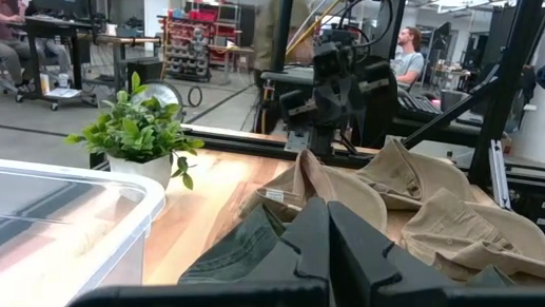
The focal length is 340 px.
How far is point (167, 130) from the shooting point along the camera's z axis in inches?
19.87

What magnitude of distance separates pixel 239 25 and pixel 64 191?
14.019ft

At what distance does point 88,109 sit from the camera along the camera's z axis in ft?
11.73

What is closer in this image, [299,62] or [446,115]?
[446,115]

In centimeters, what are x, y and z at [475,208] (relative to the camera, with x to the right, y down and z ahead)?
(30.8, 8.3, 49.1)

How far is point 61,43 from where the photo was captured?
145.18 inches

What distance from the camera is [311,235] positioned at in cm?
7.8

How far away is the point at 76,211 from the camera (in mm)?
266

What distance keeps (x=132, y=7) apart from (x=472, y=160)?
14.699 ft

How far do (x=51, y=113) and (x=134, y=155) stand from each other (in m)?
3.44

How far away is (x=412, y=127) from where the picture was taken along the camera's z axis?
3.337 feet

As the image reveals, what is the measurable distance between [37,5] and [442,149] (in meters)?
3.90

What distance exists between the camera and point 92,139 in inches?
19.23

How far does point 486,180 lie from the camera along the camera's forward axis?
681mm

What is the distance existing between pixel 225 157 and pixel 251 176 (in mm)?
102

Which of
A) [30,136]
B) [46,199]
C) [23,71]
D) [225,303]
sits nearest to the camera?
[225,303]

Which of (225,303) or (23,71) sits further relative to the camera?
(23,71)

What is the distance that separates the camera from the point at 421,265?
0.06 m

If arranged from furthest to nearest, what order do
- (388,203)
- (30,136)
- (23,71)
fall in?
(23,71) → (30,136) → (388,203)

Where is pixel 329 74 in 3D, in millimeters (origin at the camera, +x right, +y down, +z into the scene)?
(97, -133, 571)

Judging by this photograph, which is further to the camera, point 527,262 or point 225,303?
point 527,262

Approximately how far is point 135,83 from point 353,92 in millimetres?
333

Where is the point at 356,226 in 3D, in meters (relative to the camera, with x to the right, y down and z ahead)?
(0.021, 0.018, 0.083)
